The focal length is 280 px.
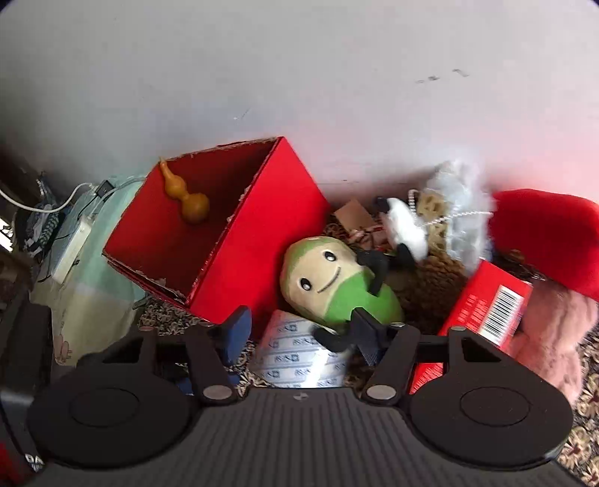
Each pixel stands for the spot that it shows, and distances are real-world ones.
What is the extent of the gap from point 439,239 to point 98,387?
0.846 feet

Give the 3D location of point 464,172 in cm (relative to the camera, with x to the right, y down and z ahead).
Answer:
(15.9, -7.0, 23.5)

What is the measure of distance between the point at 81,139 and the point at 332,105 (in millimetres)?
646

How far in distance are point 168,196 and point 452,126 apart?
45.8cm

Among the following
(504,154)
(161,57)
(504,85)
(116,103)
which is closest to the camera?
(504,85)

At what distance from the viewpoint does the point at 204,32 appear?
0.651ft

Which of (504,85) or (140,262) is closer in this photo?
(504,85)

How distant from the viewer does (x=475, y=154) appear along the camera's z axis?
0.695ft

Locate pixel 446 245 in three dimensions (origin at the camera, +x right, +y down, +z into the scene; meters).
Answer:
(0.131, 0.002, 0.228)

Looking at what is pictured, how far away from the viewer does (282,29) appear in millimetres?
180

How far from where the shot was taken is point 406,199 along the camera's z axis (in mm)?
308

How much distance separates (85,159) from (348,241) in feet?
2.54

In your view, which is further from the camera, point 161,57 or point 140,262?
point 140,262

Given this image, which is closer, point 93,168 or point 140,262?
point 140,262

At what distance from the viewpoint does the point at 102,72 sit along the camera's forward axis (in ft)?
0.91

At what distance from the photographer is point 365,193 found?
0.33 m

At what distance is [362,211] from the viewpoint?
320 millimetres

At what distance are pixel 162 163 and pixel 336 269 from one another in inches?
14.25

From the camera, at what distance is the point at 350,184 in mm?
327

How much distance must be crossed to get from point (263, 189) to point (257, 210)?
0.070ft

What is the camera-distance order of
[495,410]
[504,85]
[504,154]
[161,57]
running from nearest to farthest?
[495,410], [504,85], [504,154], [161,57]

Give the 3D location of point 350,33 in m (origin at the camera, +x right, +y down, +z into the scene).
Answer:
(0.037, -0.159, 0.166)

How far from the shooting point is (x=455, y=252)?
0.22m
